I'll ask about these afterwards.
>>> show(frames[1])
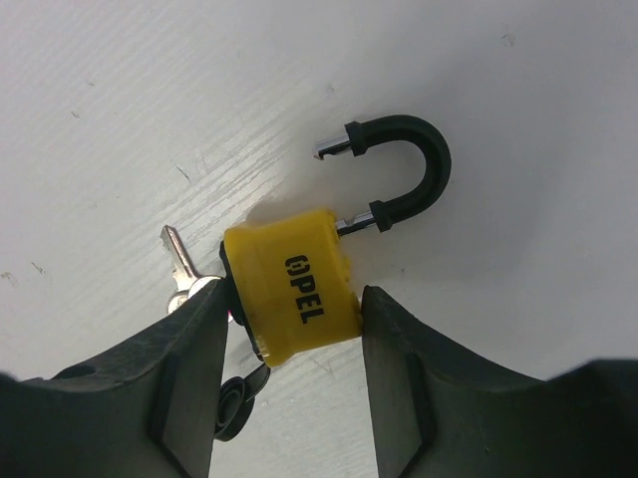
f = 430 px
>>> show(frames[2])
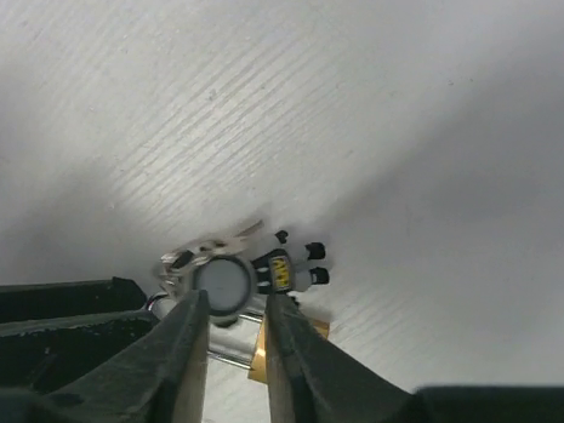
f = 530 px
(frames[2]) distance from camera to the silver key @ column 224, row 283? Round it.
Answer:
8 inches, roughly.
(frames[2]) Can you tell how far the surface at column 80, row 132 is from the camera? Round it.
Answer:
It's roughly 8 inches from the lens.
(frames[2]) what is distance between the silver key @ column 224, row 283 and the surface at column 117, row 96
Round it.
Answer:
About 3 inches, straight-line.
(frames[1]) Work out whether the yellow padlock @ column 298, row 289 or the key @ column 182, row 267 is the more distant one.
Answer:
Probably the key.
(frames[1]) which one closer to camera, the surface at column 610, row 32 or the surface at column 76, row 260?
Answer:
It looks like the surface at column 610, row 32 is nearer.
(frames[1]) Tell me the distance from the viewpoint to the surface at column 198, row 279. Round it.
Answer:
It's 7 inches away.
